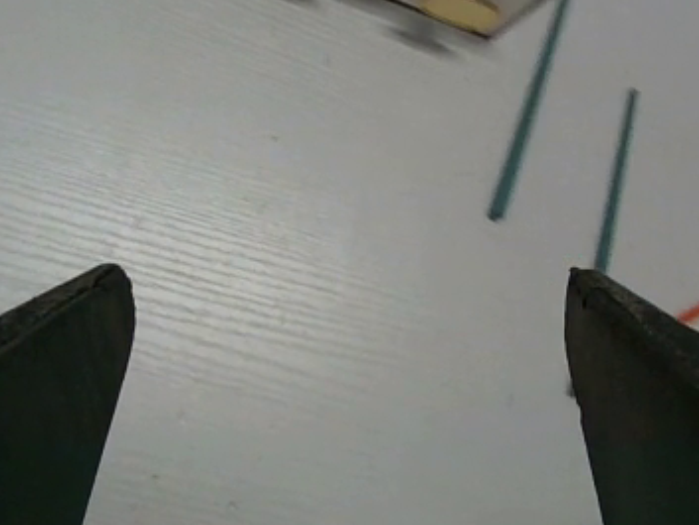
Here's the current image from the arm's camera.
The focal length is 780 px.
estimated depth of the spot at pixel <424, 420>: 37.0 cm
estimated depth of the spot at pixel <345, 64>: 38.6 cm
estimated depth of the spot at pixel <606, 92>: 45.0 cm
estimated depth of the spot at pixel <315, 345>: 35.6 cm
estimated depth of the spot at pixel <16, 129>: 32.2 cm
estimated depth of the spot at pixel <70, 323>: 12.2 cm
